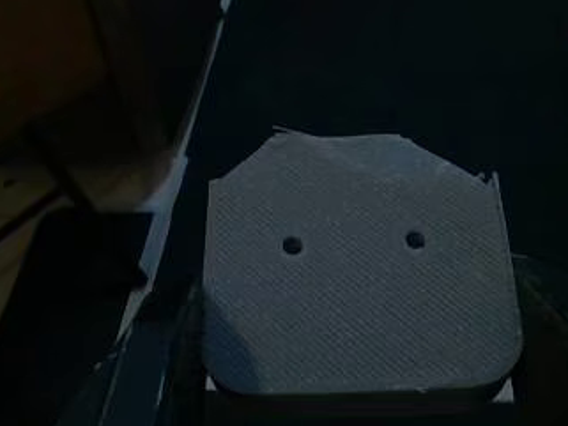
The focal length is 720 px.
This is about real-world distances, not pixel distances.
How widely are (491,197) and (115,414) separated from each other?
6.2 cm

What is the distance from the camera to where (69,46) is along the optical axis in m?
0.702

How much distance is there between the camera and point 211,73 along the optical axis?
1.343 meters

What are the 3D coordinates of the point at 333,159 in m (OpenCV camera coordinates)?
(0.008, -0.008, 0.110)

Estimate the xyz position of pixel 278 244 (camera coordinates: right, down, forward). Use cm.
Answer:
(-0.1, 0.4, 10.4)

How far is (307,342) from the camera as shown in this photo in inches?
3.83

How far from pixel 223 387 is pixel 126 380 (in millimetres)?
19

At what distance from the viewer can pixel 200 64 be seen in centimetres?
134.1

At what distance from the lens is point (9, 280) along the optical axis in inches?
42.17

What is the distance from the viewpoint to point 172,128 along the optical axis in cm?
119.6

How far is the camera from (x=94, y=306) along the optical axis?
1.011 metres

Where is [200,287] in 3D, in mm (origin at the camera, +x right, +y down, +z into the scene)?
(-11, 10, 99)

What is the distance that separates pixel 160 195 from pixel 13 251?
236mm

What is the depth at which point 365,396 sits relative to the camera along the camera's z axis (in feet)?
0.312

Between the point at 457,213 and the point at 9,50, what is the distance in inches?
24.79

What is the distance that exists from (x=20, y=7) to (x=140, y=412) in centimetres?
64.2

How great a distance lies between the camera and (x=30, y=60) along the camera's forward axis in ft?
2.219
